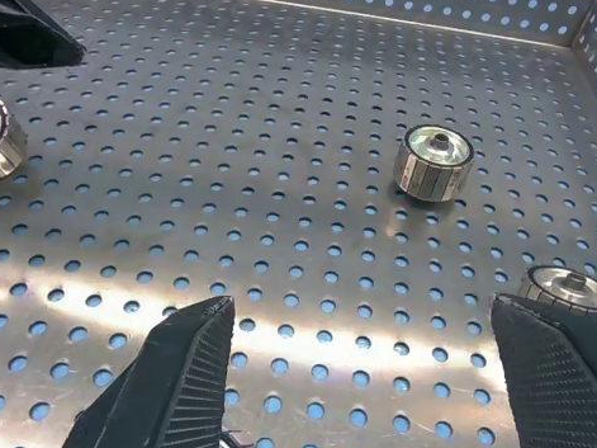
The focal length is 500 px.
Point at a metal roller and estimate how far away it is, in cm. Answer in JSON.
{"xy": [434, 159], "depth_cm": 26.0}
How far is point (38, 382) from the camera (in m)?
0.179
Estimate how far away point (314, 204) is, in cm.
25.9
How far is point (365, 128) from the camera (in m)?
0.309
